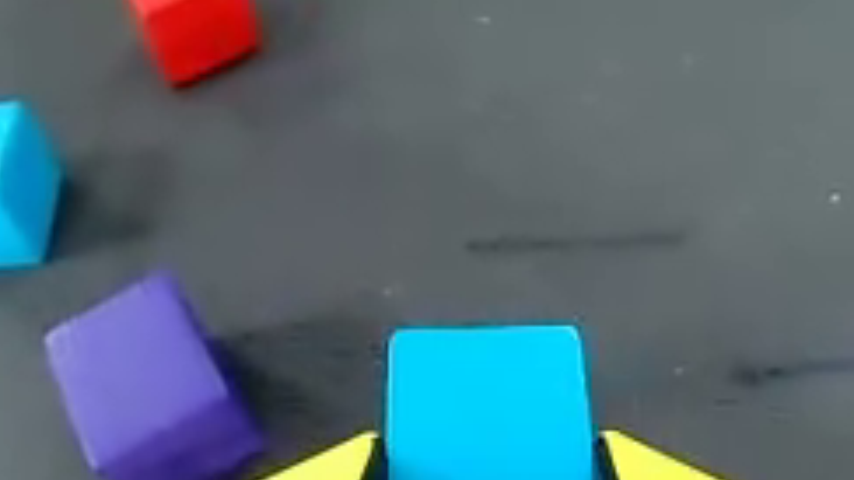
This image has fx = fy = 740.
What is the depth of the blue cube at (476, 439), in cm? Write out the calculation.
Physical span ≈ 3.1 cm
Opposite edges: (383, 439), (593, 439)
Span in the image = 593 - 383 = 210 px
Distance from the camera = focal length * physical span / span in the image = 740 * 3.1 / 210 = 10.9 cm
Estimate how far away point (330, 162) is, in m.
0.186
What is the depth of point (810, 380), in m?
0.154
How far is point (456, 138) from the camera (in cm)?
19.2
